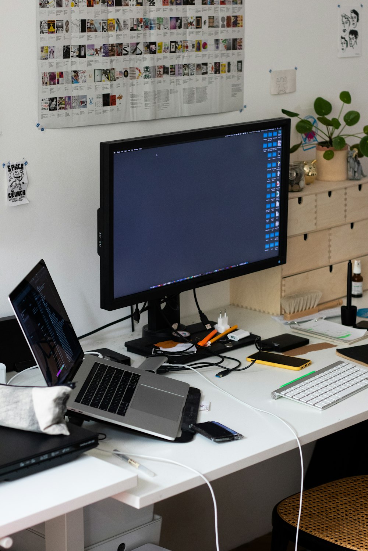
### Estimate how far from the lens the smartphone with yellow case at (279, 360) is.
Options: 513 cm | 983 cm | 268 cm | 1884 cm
268 cm

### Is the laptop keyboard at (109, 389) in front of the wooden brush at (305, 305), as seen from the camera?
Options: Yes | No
Yes

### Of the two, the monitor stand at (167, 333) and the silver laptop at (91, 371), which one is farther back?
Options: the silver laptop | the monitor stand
the monitor stand

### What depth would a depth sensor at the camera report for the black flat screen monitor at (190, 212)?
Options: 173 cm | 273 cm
273 cm

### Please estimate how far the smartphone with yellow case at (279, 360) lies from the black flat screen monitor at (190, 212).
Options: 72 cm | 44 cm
44 cm

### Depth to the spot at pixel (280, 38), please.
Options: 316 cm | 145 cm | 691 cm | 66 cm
316 cm

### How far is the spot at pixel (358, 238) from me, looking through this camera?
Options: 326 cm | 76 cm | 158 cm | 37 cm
326 cm

